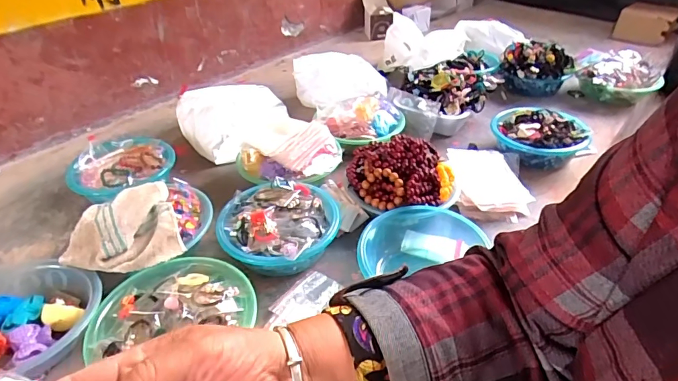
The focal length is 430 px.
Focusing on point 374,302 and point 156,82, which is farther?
point 156,82

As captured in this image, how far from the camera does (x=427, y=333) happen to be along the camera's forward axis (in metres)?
0.296

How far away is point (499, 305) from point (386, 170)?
0.540 metres

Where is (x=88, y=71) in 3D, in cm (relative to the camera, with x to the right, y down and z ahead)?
(-71.6, -34.0, 124.0)

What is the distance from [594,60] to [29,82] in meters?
1.647

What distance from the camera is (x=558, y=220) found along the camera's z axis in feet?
0.958

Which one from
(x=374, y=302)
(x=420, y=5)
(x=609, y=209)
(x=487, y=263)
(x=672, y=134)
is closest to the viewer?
(x=672, y=134)

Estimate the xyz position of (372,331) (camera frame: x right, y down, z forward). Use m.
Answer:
(0.022, 0.093, 0.287)

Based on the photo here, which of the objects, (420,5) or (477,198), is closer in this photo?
(477,198)

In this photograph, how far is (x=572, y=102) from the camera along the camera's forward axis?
137.8 cm

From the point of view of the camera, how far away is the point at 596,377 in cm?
25.3

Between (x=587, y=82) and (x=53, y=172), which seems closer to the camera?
(x=53, y=172)

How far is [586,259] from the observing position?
270 millimetres

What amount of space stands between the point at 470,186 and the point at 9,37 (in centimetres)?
117.1

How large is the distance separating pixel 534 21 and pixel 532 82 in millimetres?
923

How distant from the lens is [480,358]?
0.305 meters

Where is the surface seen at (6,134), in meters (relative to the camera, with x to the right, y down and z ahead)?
(-0.881, -0.149, 1.150)

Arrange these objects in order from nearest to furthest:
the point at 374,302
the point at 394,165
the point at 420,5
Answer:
the point at 374,302
the point at 394,165
the point at 420,5

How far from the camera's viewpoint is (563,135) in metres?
1.030

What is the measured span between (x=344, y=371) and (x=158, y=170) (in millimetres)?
824

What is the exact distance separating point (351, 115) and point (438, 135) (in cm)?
24.4

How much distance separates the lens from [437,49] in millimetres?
1446

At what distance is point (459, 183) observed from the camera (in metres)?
0.905
